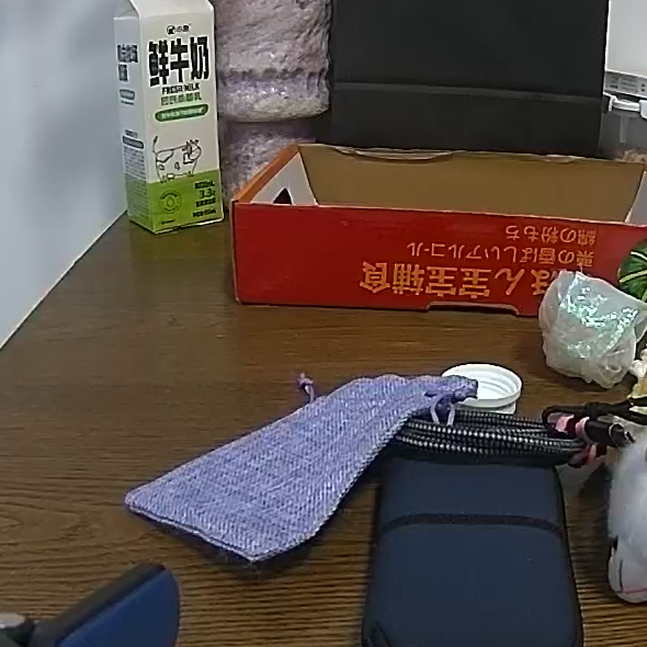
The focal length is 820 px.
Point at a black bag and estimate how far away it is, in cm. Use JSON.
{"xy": [473, 600], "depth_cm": 25.8}
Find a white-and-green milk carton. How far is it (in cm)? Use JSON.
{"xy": [161, 26], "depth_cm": 61.9}
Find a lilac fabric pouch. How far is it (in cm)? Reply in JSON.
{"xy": [265, 491], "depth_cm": 32.4}
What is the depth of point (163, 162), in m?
0.669
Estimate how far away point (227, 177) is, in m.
0.744
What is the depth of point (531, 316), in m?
0.540
